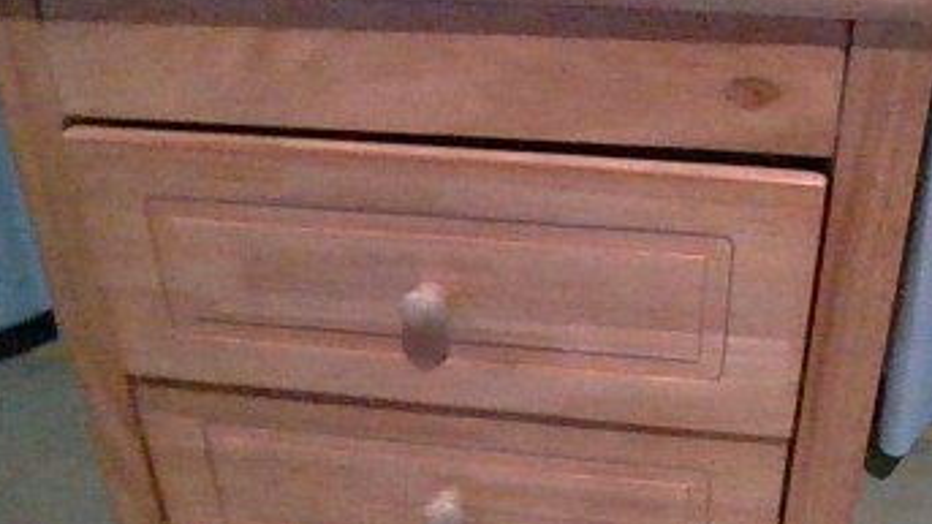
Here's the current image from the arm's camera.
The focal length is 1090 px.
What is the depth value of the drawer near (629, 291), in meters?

0.540 m

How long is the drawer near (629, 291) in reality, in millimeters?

377 mm

